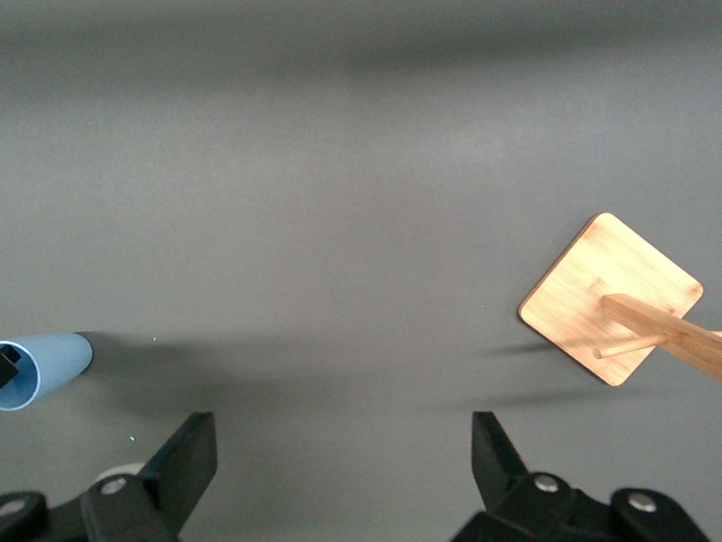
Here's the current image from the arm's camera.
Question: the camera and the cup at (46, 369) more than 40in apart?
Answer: No.

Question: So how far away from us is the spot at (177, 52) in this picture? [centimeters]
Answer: 52.4cm.

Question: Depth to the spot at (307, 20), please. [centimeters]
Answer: 50.9cm.

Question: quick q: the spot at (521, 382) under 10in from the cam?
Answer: No.

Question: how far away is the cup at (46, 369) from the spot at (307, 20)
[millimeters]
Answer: 502mm.

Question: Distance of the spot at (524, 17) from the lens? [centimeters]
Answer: 49.3cm.

